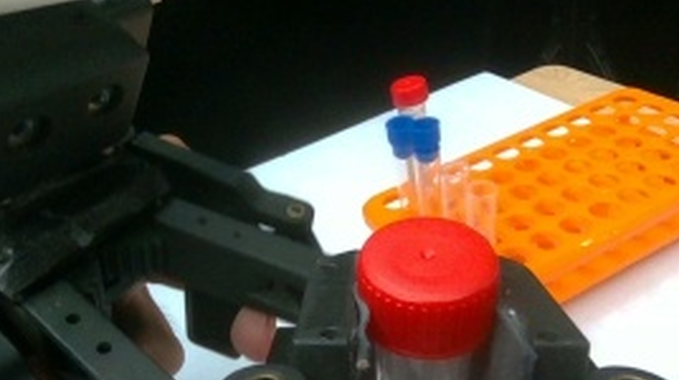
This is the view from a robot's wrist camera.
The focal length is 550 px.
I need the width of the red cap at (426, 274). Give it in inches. 0.8
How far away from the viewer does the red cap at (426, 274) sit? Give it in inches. 3.4
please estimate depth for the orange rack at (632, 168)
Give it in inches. 13.7
